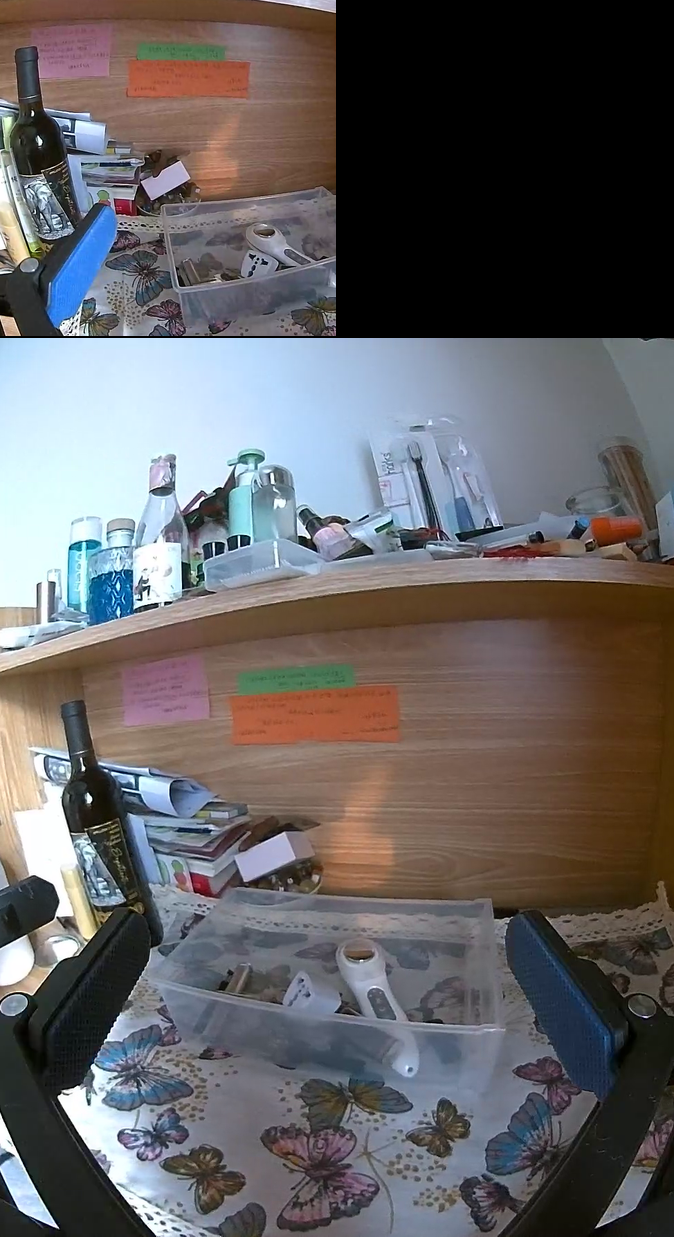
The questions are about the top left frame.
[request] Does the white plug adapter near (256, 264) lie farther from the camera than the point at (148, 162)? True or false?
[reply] false
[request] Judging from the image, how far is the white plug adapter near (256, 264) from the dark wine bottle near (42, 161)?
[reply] 26.5 centimetres
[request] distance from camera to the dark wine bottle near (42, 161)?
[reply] 28.2 centimetres
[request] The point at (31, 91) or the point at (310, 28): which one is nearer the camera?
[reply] the point at (31, 91)
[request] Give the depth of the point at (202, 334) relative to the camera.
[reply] 25.8 centimetres
